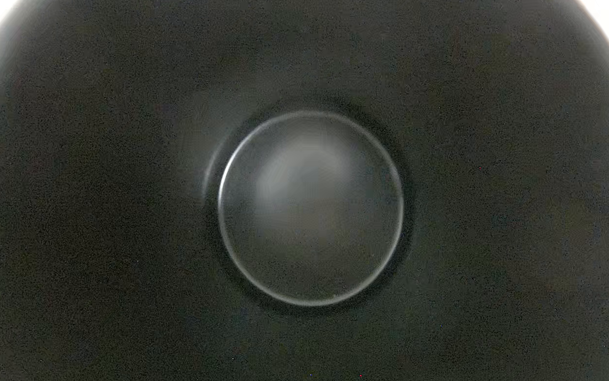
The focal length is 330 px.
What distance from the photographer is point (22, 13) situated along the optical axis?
0.217ft

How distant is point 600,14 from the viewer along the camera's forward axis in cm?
13.3

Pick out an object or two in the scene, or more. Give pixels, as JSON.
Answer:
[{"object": "black cup", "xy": [306, 206]}]

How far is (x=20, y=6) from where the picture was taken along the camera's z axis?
0.217 feet

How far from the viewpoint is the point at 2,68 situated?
2.47 inches

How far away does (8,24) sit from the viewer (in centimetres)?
6.6
